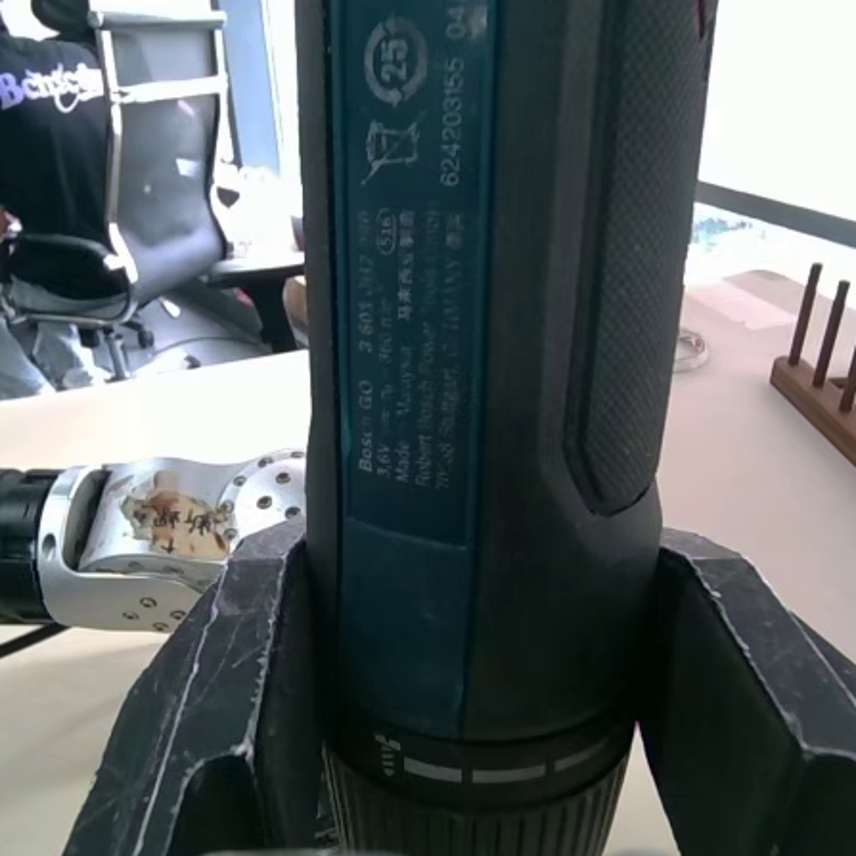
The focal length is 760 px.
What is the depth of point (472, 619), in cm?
7.0
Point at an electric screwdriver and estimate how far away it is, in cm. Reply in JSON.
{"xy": [500, 152], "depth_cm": 5.8}
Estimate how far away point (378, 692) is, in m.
0.077
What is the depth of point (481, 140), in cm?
5.8
